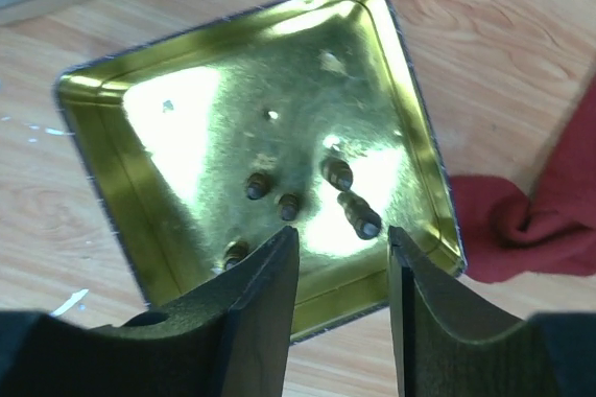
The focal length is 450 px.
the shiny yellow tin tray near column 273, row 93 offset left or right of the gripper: Left 0.047 m
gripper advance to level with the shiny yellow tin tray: 0.135 m
